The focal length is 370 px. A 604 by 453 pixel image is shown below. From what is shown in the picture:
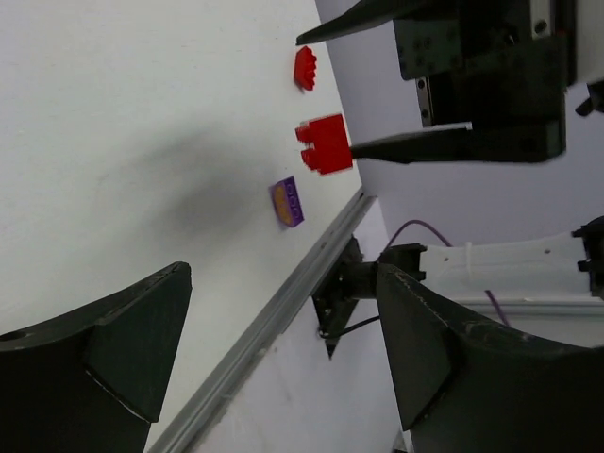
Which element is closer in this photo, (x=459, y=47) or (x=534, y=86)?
(x=534, y=86)

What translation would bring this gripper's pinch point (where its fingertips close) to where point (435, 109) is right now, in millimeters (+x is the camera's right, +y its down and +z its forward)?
(103, -101, 108)

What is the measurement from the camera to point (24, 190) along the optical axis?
0.777 ft

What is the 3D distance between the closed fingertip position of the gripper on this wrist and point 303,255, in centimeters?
39.4

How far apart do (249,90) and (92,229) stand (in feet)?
0.899

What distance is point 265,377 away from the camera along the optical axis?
1.423 ft

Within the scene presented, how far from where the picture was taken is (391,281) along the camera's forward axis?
0.409ft

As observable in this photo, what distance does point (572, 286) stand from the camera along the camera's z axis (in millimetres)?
437

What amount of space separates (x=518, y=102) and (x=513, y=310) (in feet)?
2.326

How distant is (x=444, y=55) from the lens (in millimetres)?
224

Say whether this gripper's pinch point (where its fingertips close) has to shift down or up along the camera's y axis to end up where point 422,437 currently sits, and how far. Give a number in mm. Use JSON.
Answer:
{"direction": "down", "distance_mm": 37}

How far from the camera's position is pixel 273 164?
49.3cm

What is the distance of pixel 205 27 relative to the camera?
15.72 inches

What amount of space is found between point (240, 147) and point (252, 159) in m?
0.025

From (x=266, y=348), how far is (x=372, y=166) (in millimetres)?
518

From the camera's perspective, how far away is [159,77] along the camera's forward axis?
1.118 feet

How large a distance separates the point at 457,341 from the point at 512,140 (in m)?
0.161

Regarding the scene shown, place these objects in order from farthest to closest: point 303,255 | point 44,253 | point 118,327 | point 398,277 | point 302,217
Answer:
1. point 303,255
2. point 302,217
3. point 44,253
4. point 398,277
5. point 118,327

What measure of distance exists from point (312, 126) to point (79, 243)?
0.187 metres

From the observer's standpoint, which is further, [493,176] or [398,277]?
[493,176]

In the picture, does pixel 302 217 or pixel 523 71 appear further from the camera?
pixel 302 217

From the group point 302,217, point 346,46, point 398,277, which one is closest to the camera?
point 398,277

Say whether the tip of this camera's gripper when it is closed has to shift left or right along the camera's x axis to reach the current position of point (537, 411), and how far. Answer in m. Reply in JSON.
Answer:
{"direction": "right", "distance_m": 0.041}

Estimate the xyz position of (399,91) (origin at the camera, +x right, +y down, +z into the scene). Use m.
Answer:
(0.207, -0.274, 0.727)

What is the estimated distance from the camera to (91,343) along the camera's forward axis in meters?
0.079

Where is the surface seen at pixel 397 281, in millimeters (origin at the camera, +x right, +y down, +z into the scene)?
(33, 17, 119)

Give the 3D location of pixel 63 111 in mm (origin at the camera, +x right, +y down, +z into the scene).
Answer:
(-166, -85, 262)
